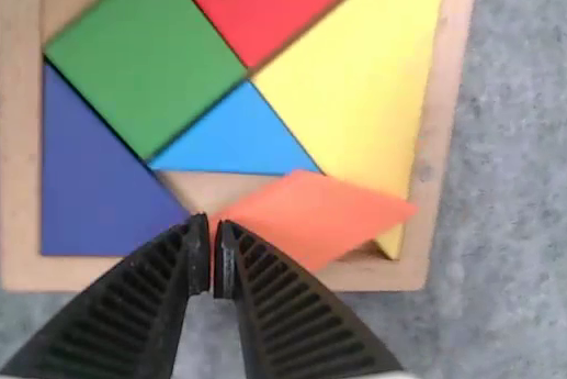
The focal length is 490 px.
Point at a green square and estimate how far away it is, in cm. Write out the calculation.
Position in the image: (146, 55)
Edge pixels: (97, 2), (195, 119)
Apparent size = √((195 − 97)² + (119 − 2)²) = 153 px
Real size ≈ 3.6 cm
Depth = focal length × real size ÷ apparent size = 490 × 3.6 ÷ 153 = 11.5 cm
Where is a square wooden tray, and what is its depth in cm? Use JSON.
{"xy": [18, 110], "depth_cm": 11.9}
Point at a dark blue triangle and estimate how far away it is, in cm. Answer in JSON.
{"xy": [91, 180], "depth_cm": 12.6}
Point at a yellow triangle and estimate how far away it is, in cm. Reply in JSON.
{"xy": [382, 77], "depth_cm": 13.6}
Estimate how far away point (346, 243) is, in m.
0.14
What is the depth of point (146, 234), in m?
0.13
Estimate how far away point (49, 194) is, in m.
0.12
